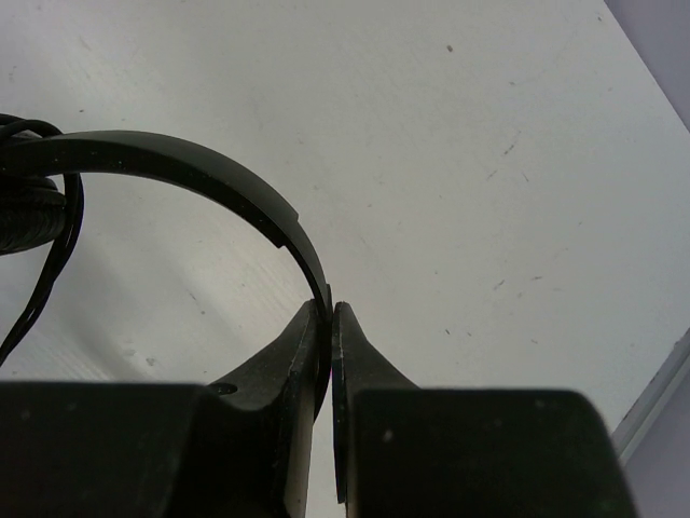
What's the distance to point [642, 379] from the camera position in cm?
42.2 cm

Compute the depth of point [470, 263] in camera coordinates. (in cm)
38.0 cm

How far apart are point [378, 308] and point [475, 136] in real space, point to point in cm?
19.0 cm

